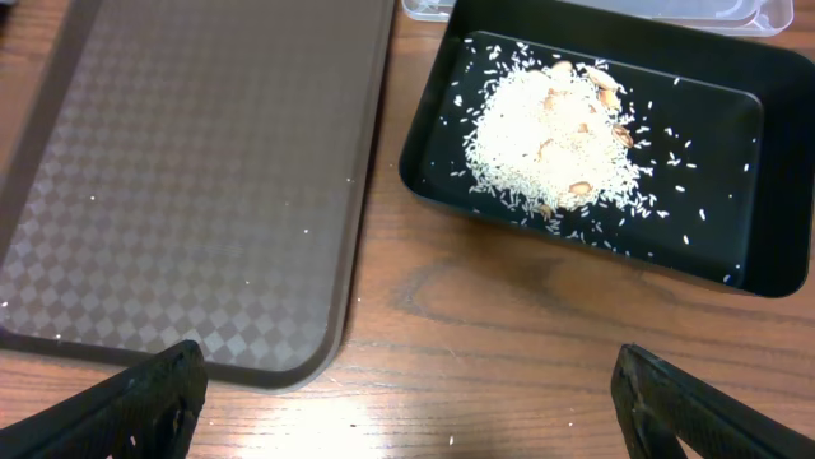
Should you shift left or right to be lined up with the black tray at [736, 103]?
Right.

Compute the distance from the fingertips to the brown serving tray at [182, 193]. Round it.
31 centimetres.

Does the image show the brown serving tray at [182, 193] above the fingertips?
Yes.

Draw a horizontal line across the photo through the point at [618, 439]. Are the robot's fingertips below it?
No.

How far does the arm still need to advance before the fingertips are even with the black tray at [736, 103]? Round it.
27 centimetres.

